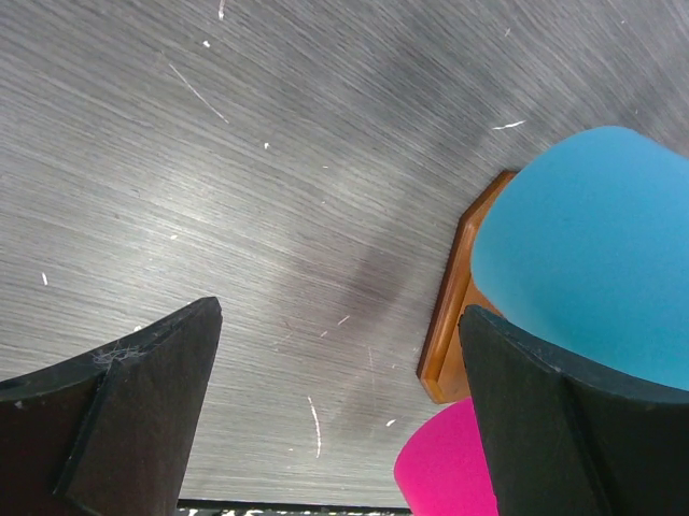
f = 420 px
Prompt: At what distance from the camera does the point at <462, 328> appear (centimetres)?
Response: 14.7

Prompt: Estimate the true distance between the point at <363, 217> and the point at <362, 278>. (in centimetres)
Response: 4.7

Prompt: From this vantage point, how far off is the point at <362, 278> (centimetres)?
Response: 29.5

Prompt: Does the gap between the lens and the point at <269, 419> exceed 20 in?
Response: No

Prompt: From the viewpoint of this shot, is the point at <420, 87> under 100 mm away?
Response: No

